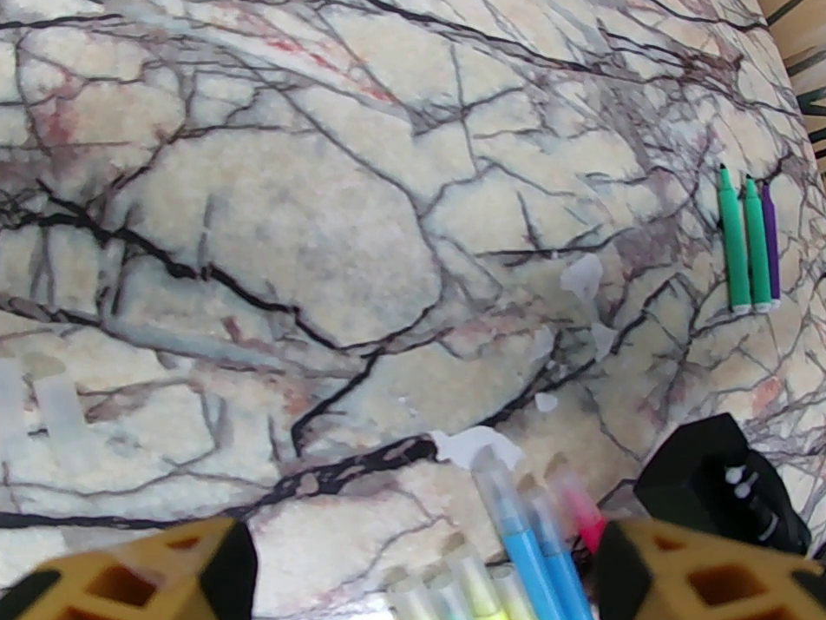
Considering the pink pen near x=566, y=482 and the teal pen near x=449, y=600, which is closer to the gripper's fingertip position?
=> teal pen
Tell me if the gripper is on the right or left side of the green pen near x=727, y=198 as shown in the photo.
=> left
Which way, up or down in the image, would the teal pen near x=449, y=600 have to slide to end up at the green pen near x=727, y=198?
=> up
